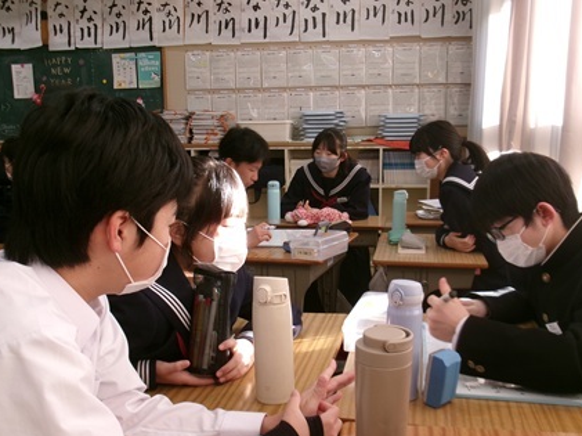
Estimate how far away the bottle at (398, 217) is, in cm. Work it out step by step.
Endpoints: (402, 189), (396, 244)
Real span: about 22.4 cm
Span in the image = sqrt((402 - 396)^2 + (244 - 189)^2) = 55 px
Focal length: about 690 px
Distance from the camera = focal length * real span / span in the image = 690 * 22.4 / 55 = 281.0 cm
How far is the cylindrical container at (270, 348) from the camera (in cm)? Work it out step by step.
Endpoints: (270, 276), (276, 404)
Real span: about 22.5 cm
Span in the image = sqrt((276 - 270)^2 + (404 - 276)^2) = 128 px
Distance from the camera = focal length * real span / span in the image = 690 * 22.5 / 128 = 121.3 cm
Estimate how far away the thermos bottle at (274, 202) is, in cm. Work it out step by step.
Endpoints: (273, 180), (273, 224)
Real span: about 21.1 cm
Span in the image = 224 - 180 = 44 px
Distance from the camera = focal length * real span / span in the image = 690 * 21.1 / 44 = 330.9 cm
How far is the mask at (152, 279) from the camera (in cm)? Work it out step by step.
Endpoints: (132, 216), (132, 293)
Real span: about 9.8 cm
Span in the image = 293 - 216 = 77 px
Distance from the camera = focal length * real span / span in the image = 690 * 9.8 / 77 = 87.8 cm
